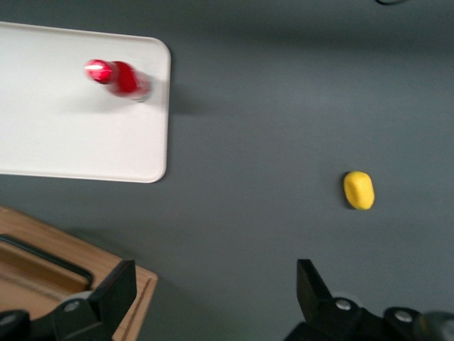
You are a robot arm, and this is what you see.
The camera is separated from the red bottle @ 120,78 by 37.5 centimeters.
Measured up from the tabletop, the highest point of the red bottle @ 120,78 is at 17.4 centimeters.
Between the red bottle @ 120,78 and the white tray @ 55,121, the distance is 22.6 centimeters.
